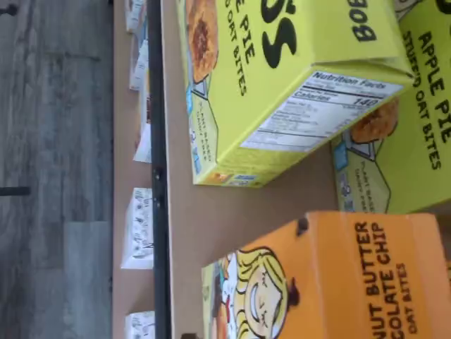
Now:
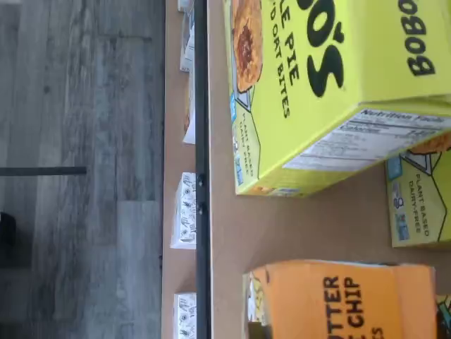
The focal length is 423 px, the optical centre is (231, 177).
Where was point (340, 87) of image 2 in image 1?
[293, 54]
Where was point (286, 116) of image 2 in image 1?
[243, 94]
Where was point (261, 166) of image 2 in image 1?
[219, 149]
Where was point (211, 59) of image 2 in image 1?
[166, 56]
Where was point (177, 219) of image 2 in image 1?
[129, 236]
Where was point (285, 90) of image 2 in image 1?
[241, 70]
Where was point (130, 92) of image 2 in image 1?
[78, 111]
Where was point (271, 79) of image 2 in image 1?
[227, 63]
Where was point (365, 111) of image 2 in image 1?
[317, 74]
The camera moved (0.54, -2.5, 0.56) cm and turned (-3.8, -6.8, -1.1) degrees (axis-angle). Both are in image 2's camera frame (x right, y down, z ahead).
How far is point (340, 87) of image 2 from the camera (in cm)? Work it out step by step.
Match in image 1: (293, 54)
Lens distortion: small
Corrected for the turn = (293, 54) rotated by (3.8, 6.8, 1.1) degrees = (350, 21)
Disparity in y = 21 - 87 = -66 px
Pixels from centre = 21 - 177 = -156 px
Depth = (focal length · move down - pixels from centre · move ahead) / disparity = (423 · (-2.5) - (-156) · 0.56) / (-66) = (-1057.5 - (-87.36)) / (-66) = -970.14 / (-66) = 14.7 cm
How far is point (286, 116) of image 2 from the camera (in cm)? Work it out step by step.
Match in image 1: (243, 94)
Lens distortion: small
Corrected for the turn = (243, 94) rotated by (3.8, 6.8, 1.1) degrees = (296, 64)
Disparity in y = 64 - 116 = -52 px
Pixels from centre = 64 - 177 = -113 px
Depth = (focal length · move down - pixels from centre · move ahead) / disparity = (423 · (-2.5) - (-113) · 0.56) / (-52) = (-1057.5 - (-63.28)) / (-52) = -994.22 / (-52) = 19.1 cm
